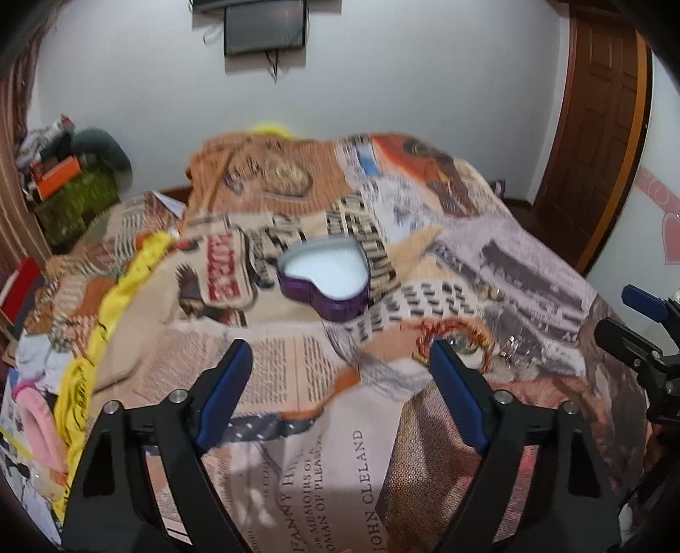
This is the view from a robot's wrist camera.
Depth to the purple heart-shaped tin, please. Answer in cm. Depth: 26.8 cm.
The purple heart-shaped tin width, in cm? 9.6 cm wide.
